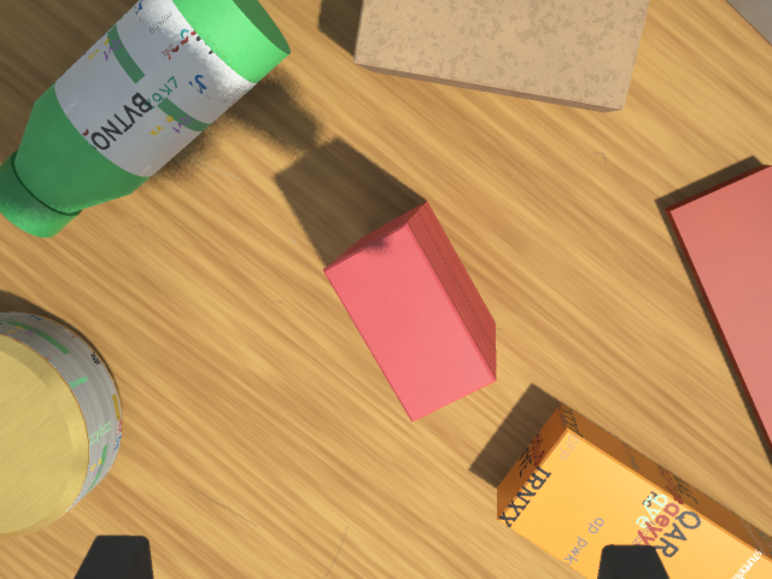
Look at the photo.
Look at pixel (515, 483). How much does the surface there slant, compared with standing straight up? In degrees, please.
0
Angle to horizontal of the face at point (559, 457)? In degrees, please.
0
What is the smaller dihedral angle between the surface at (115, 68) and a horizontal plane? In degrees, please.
13
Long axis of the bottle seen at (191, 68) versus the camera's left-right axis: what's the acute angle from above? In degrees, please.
38
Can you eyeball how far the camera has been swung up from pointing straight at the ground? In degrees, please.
15
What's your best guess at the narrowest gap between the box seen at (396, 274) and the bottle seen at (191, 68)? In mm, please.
63
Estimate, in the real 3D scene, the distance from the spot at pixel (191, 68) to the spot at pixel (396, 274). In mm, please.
94
